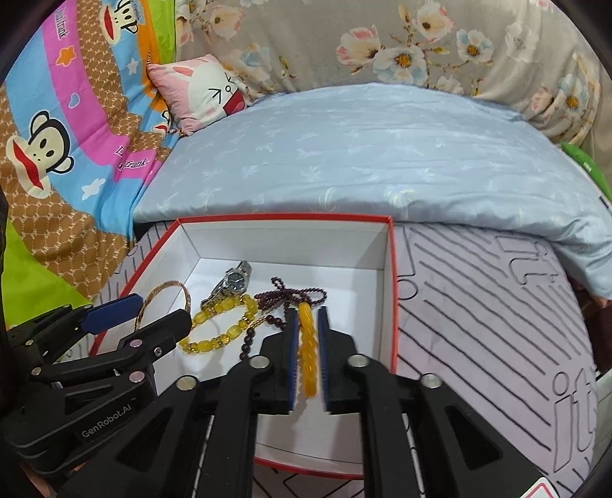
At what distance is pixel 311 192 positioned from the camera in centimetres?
28.1

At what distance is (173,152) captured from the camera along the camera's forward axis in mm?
551

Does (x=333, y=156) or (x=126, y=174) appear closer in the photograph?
(x=333, y=156)

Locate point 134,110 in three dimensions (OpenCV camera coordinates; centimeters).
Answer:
(-53.0, -45.2, 47.4)

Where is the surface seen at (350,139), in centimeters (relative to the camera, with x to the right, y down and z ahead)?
(8.0, -22.0, 39.8)

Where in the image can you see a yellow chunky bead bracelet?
(220, 324)

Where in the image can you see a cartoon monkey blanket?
[57, 126]

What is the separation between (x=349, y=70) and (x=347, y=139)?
0.62 meters

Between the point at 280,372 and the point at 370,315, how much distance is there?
14.1cm

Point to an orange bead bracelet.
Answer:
[308, 345]

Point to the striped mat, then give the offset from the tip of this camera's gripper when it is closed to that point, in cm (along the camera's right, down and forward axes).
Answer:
[497, 307], offset (18.2, 1.1, 4.0)

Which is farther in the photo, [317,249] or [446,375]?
[317,249]

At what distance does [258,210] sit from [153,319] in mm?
180

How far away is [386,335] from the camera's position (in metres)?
0.15

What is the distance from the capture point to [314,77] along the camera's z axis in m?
0.77

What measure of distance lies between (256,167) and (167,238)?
0.632 feet

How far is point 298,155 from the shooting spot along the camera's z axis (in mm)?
368

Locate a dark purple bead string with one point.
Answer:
(291, 297)

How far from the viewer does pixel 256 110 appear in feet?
2.39

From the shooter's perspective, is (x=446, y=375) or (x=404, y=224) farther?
(x=404, y=224)

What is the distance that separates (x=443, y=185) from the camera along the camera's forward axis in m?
0.26

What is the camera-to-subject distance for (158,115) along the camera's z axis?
56.7cm

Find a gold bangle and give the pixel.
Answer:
(165, 285)
